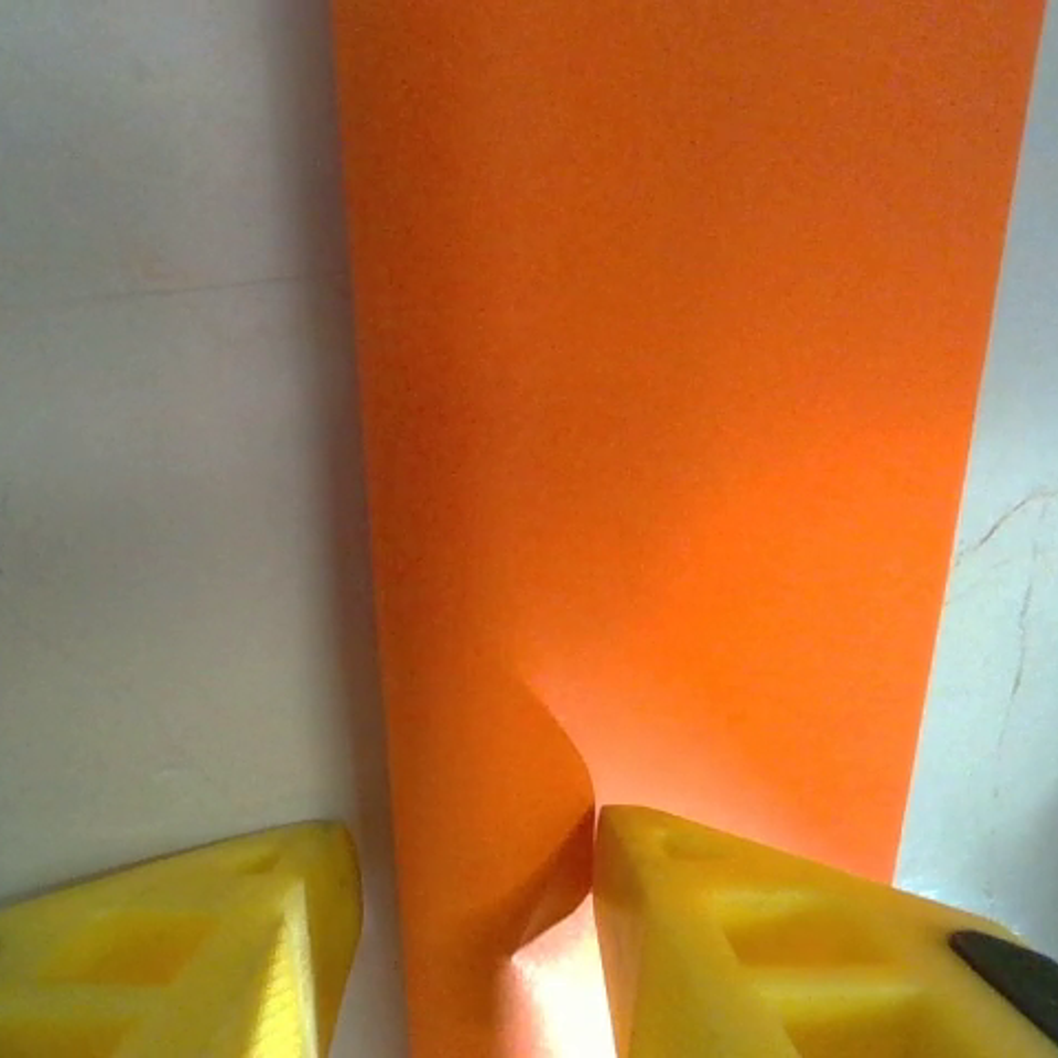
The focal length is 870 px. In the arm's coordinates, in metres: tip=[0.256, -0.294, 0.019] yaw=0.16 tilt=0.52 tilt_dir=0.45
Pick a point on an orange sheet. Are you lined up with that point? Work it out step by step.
Orange sheet: at (675, 243)
Spot straight below the gripper: (458, 850)
Error right in the image: about 0.023 m
Error up in the image: about 0.062 m
Image right, in the arm's axes = (cos(yaw), sin(yaw)) = (cos(0.16), sin(0.16)) = (0.987, 0.159)
Image up, in the arm's axes = (-sin(yaw), cos(yaw)) = (-0.159, 0.987)
Move = error right * image right + error up * image up = 0.023 * (0.987, 0.159) + 0.062 * (-0.159, 0.987) = (0.013, 0.065) m
Goal = tip + move = (0.256, -0.294) + (0.013, 0.065) = (0.269, -0.229) m
Length of the move = sqrt(0.013^2 + 0.065^2) = 0.066 m
Lined up (within 0.02 m)? 0.066 >= 0.02, so no
